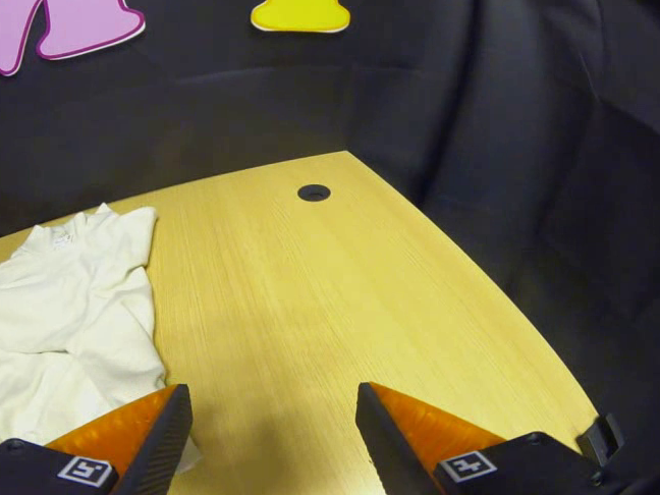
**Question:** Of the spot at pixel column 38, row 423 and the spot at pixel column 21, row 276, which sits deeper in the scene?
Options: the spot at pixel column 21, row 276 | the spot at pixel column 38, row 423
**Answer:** the spot at pixel column 21, row 276

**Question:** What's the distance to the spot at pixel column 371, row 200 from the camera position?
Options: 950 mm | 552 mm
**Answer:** 552 mm

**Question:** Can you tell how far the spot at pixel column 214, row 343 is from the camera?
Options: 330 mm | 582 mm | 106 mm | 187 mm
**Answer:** 330 mm

